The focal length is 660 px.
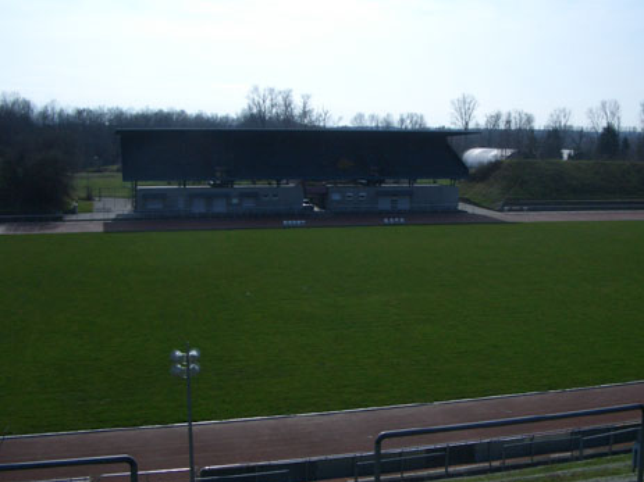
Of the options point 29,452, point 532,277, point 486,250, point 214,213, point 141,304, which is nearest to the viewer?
point 29,452

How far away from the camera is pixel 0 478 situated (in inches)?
520

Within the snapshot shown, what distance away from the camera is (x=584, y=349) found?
21.0 metres

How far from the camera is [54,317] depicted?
24.5 m

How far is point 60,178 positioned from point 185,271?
84.2 feet

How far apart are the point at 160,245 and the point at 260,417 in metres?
26.1

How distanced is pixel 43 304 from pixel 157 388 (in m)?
10.8

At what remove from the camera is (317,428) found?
50.7ft

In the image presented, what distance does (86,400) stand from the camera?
16925mm

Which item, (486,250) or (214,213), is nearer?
(486,250)

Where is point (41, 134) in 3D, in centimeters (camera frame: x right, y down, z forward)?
(-3395, -1293, 8131)

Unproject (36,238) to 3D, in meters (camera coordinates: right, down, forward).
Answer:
(-18.18, -0.16, 42.71)

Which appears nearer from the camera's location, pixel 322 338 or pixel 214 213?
pixel 322 338

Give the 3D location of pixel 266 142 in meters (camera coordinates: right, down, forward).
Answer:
(-4.85, -8.63, 58.18)

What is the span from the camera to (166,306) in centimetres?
2618

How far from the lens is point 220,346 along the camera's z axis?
21235mm

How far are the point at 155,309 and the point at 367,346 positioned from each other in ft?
29.9

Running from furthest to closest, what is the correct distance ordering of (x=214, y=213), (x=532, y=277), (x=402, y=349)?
(x=214, y=213) → (x=532, y=277) → (x=402, y=349)

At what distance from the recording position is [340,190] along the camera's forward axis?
56.2 meters

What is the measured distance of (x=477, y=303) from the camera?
26.9m

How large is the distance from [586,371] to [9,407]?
1566 cm

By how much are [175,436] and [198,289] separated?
1429cm

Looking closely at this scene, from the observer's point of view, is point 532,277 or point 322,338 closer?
point 322,338
